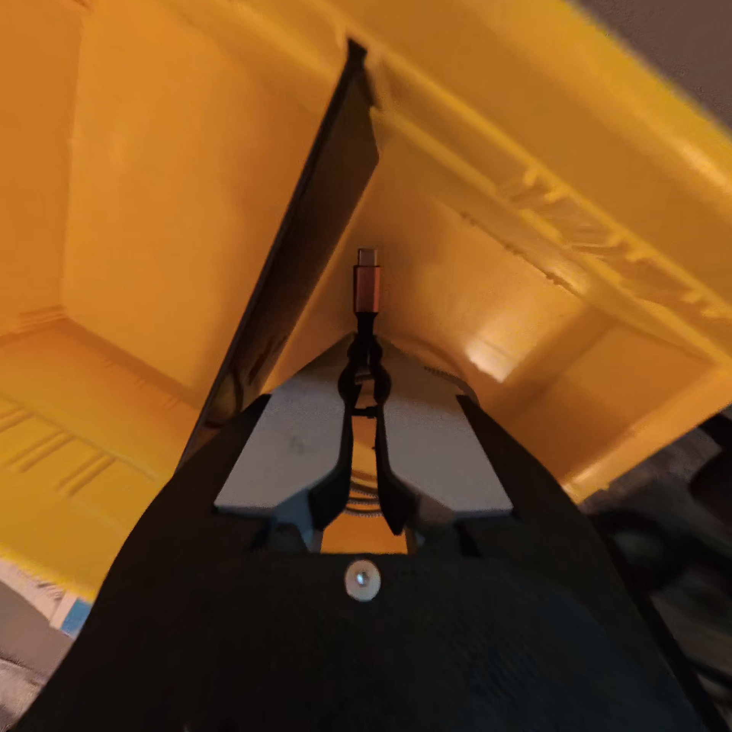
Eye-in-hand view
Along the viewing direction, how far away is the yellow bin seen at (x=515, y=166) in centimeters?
I'd say 6.9 cm.
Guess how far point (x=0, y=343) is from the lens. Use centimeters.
16.9 cm from the camera.
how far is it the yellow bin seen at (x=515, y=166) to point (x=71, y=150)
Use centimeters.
~20.1 cm
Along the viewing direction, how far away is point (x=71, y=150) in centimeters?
I'd say 14.8 cm.
